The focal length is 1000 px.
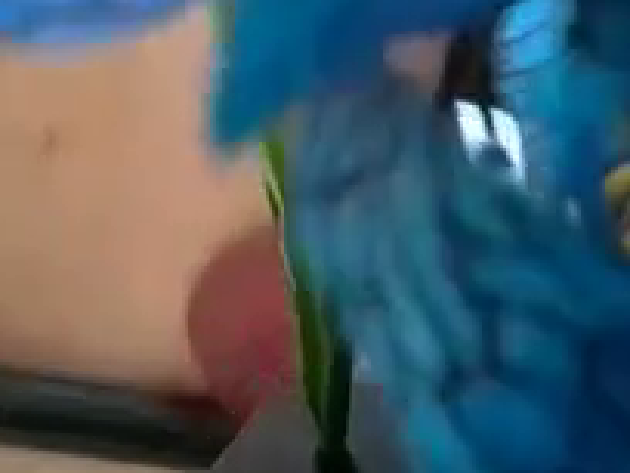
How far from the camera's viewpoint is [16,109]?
29.4 cm

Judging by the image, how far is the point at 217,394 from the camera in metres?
0.328

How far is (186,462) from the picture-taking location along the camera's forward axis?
31.1cm

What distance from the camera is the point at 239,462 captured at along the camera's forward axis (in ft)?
0.278

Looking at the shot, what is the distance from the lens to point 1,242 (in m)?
0.302

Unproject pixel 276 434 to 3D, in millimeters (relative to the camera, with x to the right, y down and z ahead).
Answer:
(-4, 18, 92)

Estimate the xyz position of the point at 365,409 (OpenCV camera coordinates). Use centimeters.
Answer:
(0.4, 1.4, 8.4)

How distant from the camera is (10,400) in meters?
0.294

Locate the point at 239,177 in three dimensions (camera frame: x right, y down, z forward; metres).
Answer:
(-0.025, -0.019, 0.320)

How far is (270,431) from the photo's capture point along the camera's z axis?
0.093 m

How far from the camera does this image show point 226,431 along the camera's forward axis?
12.53 inches

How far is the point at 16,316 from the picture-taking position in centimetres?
30.8
